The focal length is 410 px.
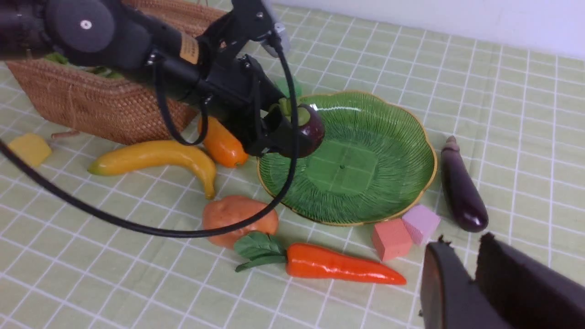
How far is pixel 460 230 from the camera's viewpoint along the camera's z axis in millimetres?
541

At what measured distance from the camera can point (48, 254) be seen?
20.97 inches

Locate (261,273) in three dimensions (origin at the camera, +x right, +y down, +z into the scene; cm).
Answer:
(-4.9, 12.5, 51.0)

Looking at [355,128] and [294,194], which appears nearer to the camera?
[294,194]

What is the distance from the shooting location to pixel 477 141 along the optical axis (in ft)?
2.093

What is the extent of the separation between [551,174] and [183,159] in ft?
1.716

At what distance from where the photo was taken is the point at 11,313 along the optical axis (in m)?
0.485

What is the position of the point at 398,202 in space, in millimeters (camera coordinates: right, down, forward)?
(129, 41, 553)

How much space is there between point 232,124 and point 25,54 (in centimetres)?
17.2

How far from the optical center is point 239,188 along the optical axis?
0.592 meters

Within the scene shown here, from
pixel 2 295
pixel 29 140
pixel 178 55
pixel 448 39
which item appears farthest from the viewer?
pixel 448 39

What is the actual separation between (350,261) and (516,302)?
411mm

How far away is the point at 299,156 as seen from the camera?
1.485ft

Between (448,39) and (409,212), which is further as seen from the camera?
(448,39)

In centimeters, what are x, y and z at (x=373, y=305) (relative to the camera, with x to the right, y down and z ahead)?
(8.4, 15.5, 48.3)

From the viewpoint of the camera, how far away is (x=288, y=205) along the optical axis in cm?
54.5

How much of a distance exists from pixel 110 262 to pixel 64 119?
27.1 centimetres

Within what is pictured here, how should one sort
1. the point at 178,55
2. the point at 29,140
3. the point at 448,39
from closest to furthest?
the point at 178,55, the point at 29,140, the point at 448,39

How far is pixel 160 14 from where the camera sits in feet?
2.404

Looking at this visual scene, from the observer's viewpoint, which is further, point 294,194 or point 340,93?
point 340,93

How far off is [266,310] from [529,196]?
1.272 feet

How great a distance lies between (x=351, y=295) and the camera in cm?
49.0

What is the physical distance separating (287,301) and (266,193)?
6.33 inches
